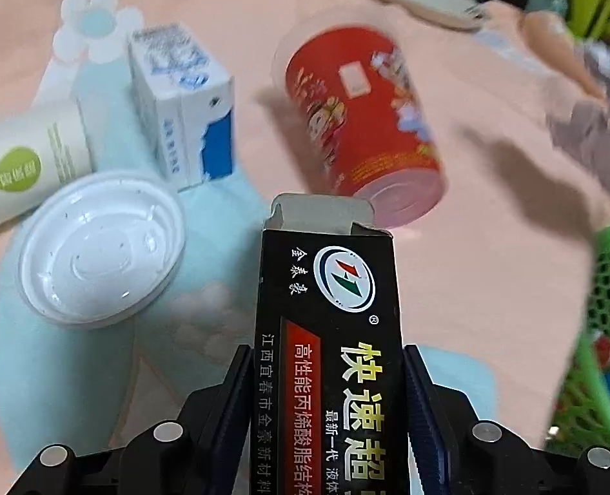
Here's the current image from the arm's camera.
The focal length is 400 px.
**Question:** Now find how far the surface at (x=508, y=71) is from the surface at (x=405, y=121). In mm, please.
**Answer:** About 311 millimetres.

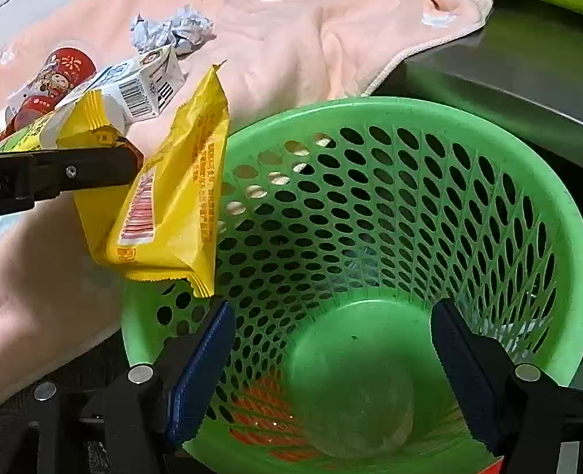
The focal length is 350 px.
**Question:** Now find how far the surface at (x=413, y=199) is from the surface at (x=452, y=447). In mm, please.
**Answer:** About 230 millimetres.

